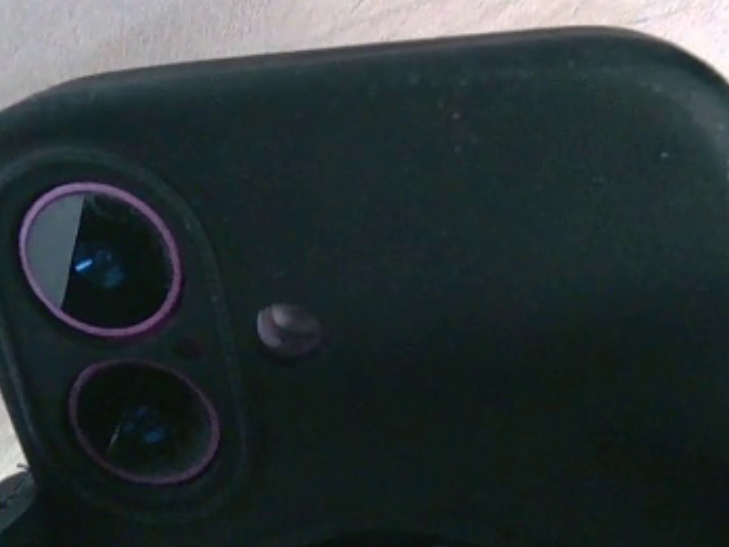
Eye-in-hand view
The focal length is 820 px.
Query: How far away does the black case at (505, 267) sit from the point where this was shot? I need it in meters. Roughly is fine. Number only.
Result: 0.07
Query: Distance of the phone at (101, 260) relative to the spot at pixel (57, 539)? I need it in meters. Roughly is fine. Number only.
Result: 0.03
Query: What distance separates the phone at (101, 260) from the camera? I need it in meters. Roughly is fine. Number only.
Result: 0.07
